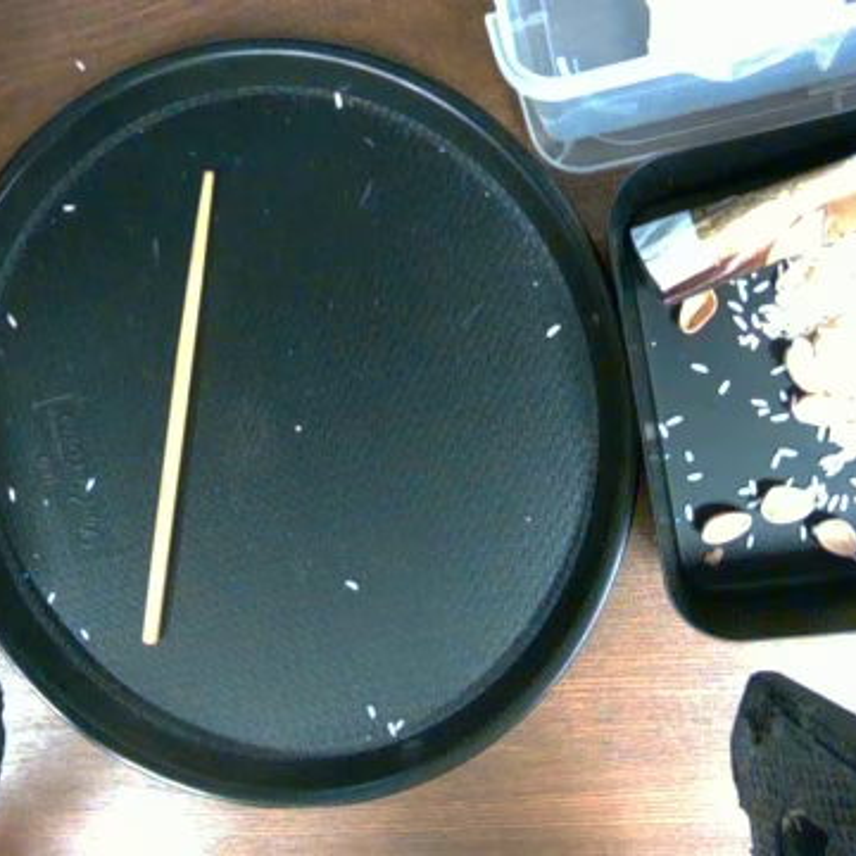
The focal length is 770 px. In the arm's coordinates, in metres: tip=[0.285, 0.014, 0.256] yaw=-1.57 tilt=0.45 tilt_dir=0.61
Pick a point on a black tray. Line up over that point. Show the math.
Black tray: at (781, 590)
Spot straight below the gripper: (523, 469)
Offset right in the image ≈ 0.106 m
Offset up in the image ≈ -0.046 m
Image right, in the arm's axes = (cos(yaw), sin(yaw)) = (cos(-1.57), sin(-1.57)) = (0.001, -1.000)
Image up, in the arm's axes = (-sin(yaw), cos(yaw)) = (1.000, 0.001)
Move = offset right × image right + offset up × image up = 0.106 × (0.001, -1.000) + (-0.046) × (1.000, 0.001) = (-0.046, -0.106) m
Goal = tip + move = (0.285, 0.014) + (-0.046, -0.106) = (0.239, -0.092) m
Length of the move = √((-0.046)² + (-0.106)²) = 0.116 m
Already lined up (within 0.02 m)? 0.116 ≥ 0.02, so no
